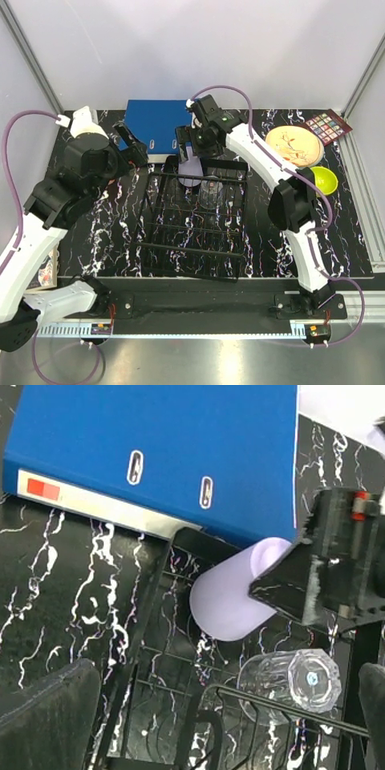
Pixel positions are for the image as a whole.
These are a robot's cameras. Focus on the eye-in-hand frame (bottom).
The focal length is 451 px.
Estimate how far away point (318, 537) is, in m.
0.313
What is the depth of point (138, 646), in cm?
48.3
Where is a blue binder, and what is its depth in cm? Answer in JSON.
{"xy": [156, 427], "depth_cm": 48.5}
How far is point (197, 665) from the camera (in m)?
0.519
